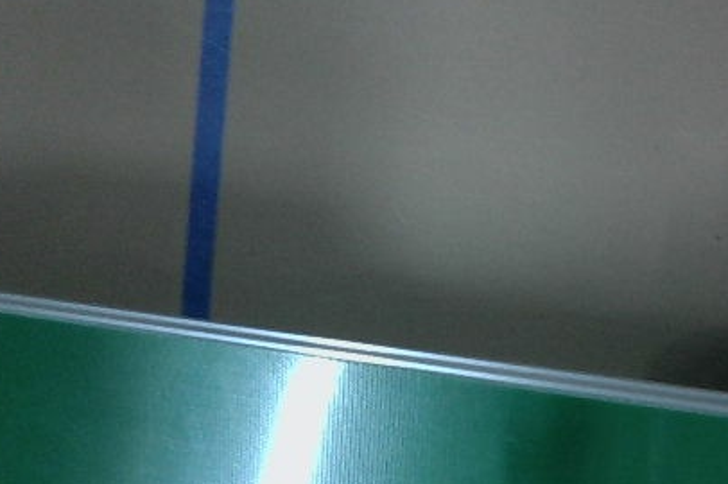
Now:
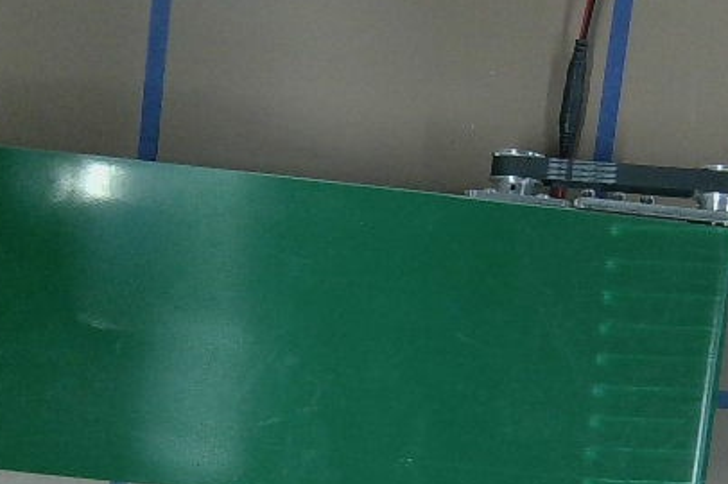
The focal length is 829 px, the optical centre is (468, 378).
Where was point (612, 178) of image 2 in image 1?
out of view
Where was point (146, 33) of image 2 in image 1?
[194, 69]
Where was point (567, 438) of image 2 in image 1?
out of view
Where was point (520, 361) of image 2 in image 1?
out of view
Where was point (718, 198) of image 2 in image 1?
out of view
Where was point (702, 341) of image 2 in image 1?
out of view
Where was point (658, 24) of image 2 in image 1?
out of view
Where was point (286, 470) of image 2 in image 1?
out of view
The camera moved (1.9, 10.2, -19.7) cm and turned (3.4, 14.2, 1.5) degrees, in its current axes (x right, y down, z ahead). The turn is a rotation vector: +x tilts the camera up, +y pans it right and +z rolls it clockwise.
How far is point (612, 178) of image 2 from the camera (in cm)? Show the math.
Same point in image 1: out of view, so can't triangulate
Depth by eye: about 39.0 cm
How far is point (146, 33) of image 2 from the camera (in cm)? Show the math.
Same point in image 1: (194, 69)
Lens distortion: small
With the camera's turn undone = (194, 69) rotated by (-3.4, -14.2, -1.5) degrees = (-59, 100)
Parallax in x = -59 - 146 = -205 px
Pixels from centre = -59 - 468 = -527 px
Depth = (focal length * move right - pixels from centre * move ahead) / parallax = (829 * 1.9 - (-527) * (-19.7)) / (-205) = (1575.1 - 10381.9) / (-205) = -8806.8 / (-205) = 43.0 cm
